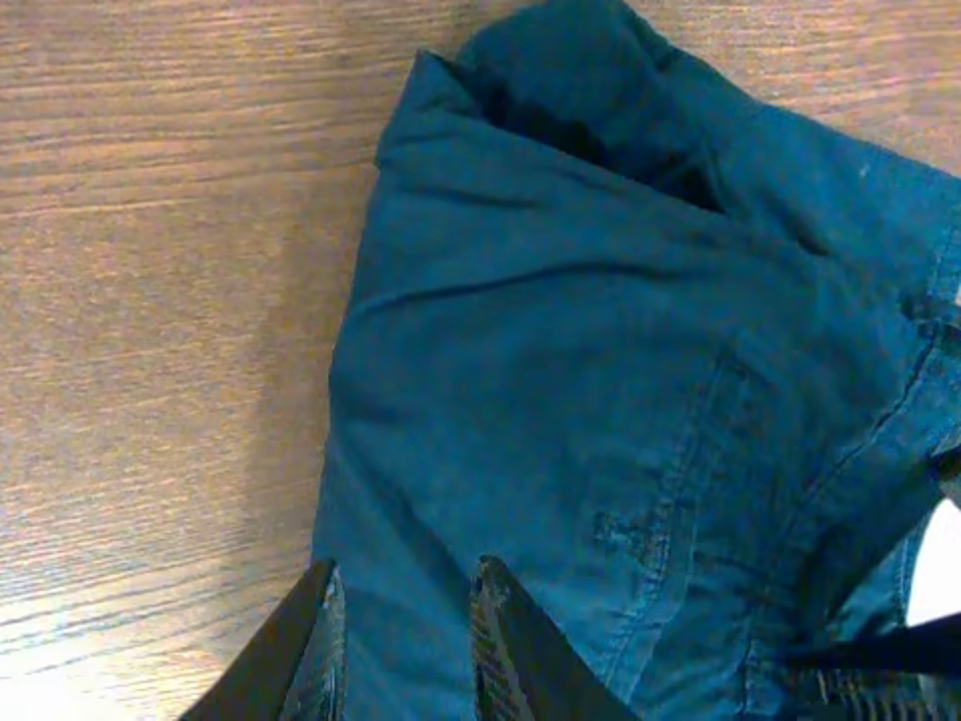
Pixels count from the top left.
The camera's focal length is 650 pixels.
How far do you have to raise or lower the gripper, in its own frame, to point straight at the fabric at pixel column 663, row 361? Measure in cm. The up/down offset of the fabric at pixel column 663, row 361 from the tool axis, in the tool frame, is 4.5 cm down.
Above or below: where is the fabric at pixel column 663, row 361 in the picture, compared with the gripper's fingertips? In the picture, the fabric at pixel column 663, row 361 is above the gripper's fingertips.
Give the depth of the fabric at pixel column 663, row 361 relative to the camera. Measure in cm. The camera is 26.6 cm from the fabric at pixel column 663, row 361.
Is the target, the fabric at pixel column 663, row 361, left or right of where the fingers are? Right, judging by the image.
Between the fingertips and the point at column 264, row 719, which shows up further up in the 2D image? In the 2D image, the fingertips appear further up.
